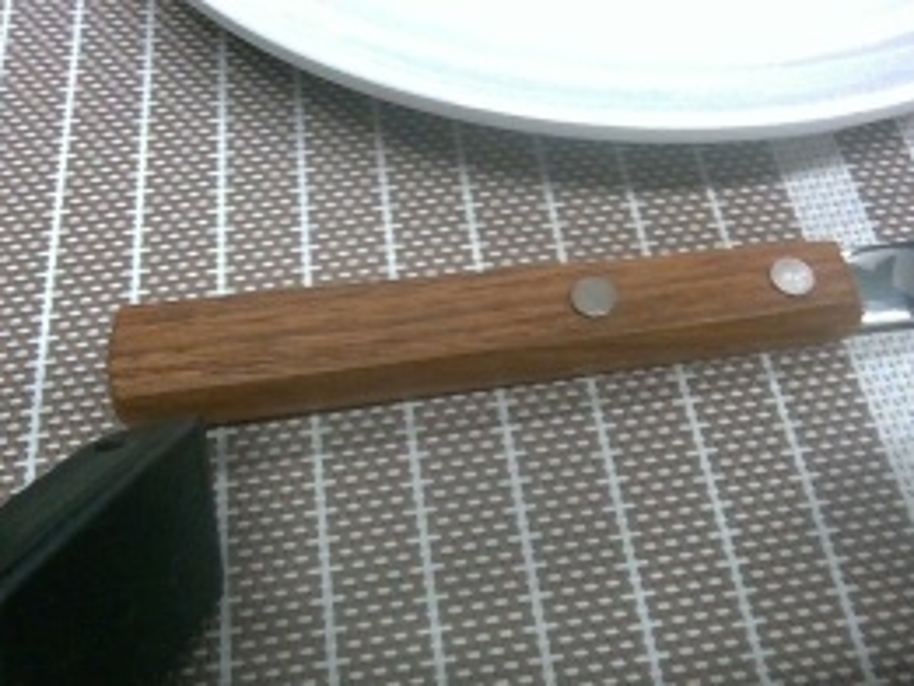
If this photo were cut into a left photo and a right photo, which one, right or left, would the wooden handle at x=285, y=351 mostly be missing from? right
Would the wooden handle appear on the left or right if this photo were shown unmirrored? left
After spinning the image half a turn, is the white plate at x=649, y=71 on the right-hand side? no
